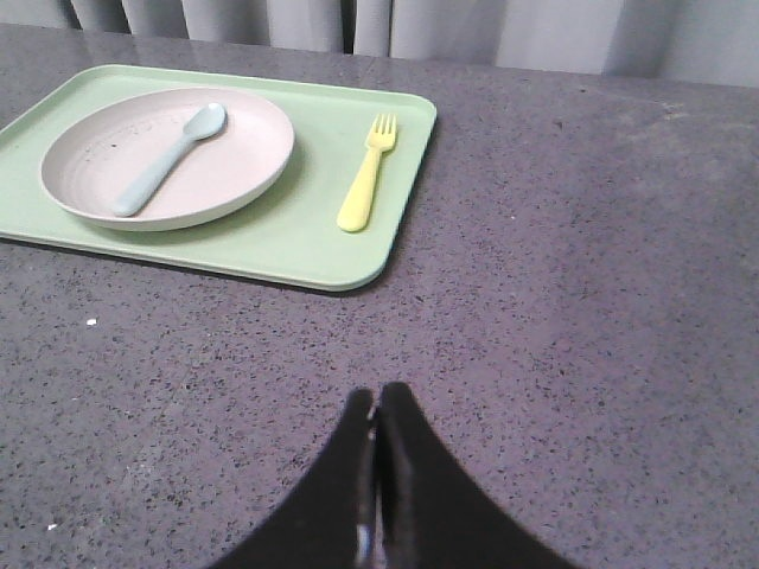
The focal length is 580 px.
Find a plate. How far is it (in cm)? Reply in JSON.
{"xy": [93, 160], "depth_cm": 49.2}
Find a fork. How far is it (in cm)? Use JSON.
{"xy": [381, 139], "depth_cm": 52.0}
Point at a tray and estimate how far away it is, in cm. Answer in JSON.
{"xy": [282, 237], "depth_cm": 42.8}
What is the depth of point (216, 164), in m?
0.493
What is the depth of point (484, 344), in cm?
35.4
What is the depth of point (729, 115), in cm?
54.7
